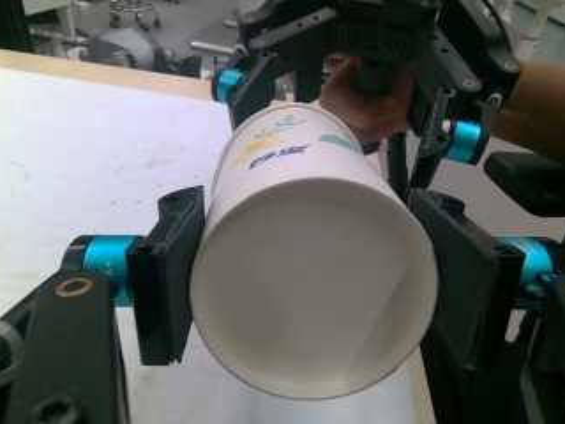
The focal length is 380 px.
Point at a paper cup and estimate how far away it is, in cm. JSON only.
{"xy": [315, 280], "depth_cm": 8.1}
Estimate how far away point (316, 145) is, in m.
0.094
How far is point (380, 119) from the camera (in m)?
0.230
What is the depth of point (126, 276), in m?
0.079
